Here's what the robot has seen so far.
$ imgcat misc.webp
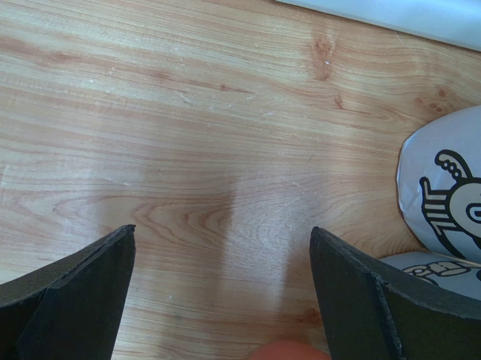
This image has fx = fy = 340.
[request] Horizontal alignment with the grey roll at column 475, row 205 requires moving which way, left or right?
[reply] right
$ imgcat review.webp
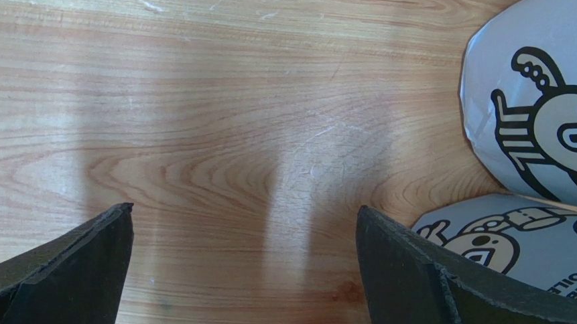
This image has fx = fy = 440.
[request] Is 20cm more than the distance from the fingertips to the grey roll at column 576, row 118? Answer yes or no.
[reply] yes
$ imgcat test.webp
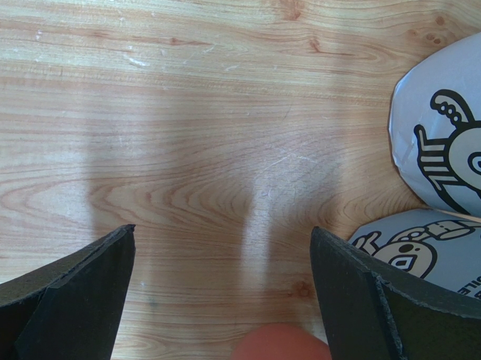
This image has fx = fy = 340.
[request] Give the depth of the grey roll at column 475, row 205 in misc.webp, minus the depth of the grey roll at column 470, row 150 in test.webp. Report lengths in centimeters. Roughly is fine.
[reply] 3
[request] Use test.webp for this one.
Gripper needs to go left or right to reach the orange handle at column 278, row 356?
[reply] right
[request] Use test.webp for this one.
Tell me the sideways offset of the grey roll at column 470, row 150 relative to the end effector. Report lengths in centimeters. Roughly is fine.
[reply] 11 to the right
